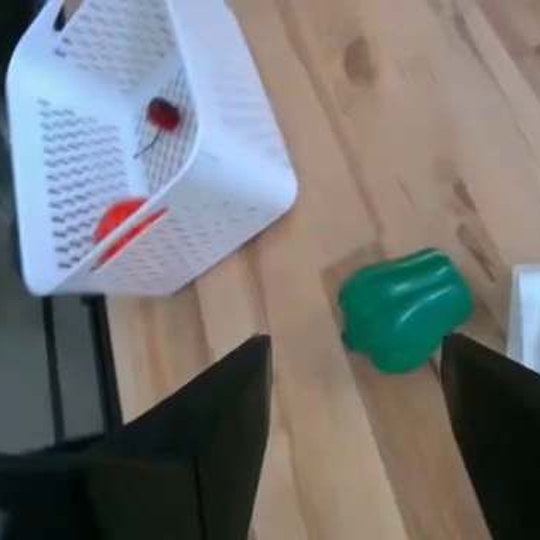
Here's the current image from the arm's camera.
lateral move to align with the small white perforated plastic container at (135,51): Left 142mm.
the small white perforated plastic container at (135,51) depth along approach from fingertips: 290mm.
